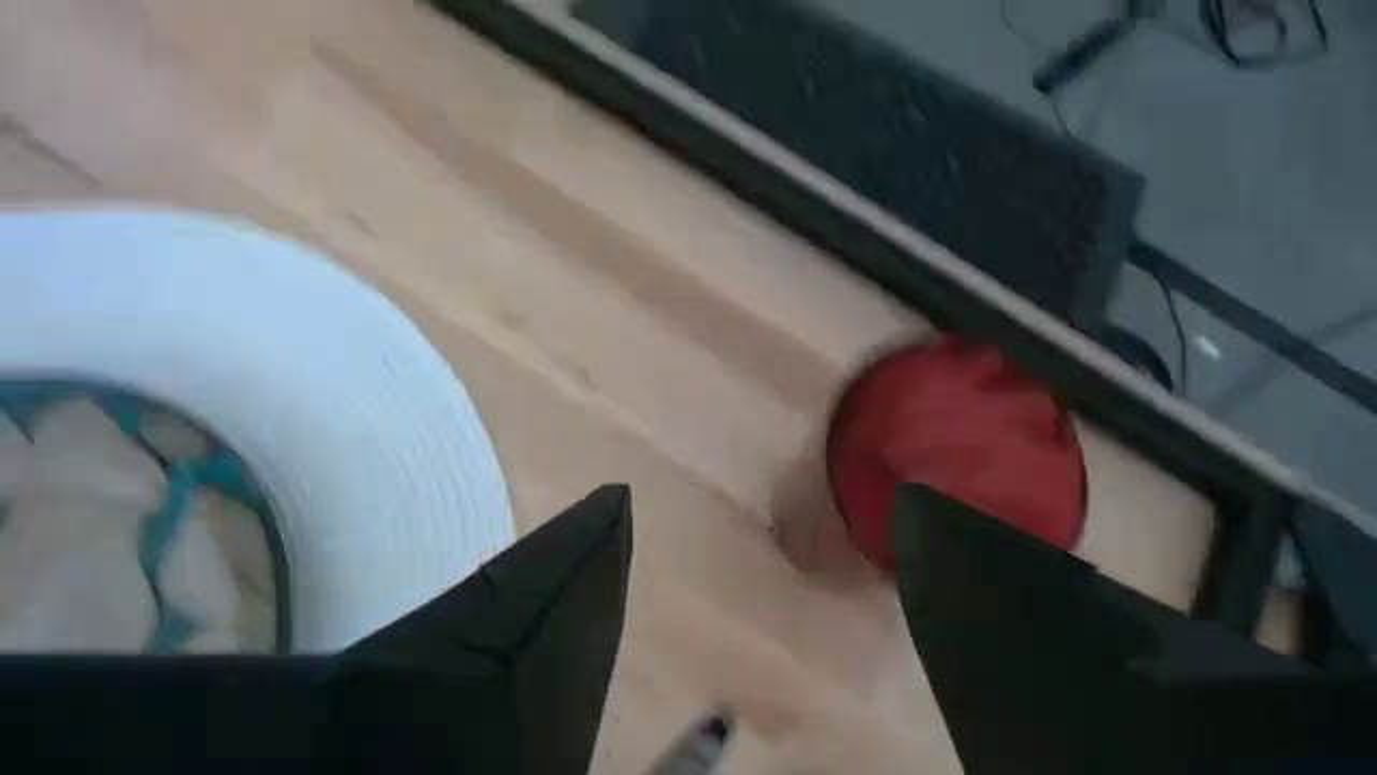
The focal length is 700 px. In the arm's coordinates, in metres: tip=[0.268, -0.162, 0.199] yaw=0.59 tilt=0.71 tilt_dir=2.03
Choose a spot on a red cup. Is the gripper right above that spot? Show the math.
Red cup: pixel (960, 451)
Where the gripper would land: (663, 595)
Error right in the picture: about 0.087 m
Error up in the picture: about 0.039 m
Picture right, in the arm's axes = (cos(yaw), sin(yaw)) = (cos(0.59), sin(0.59)) = (0.831, 0.556)
Picture up, in the arm's axes = (-sin(yaw), cos(yaw)) = (-0.556, 0.831)
Move = error right * picture right + error up * picture up = 0.087 * (0.831, 0.556) + 0.039 * (-0.556, 0.831) = (0.051, 0.081) m
Target = tip + move = (0.268, -0.162) + (0.051, 0.081) = (0.319, -0.081) m
Length of the move = sqrt(0.051^2 + 0.081^2) = 0.096 m
Lined up (within 0.02 m)? 0.096 >= 0.02, so no
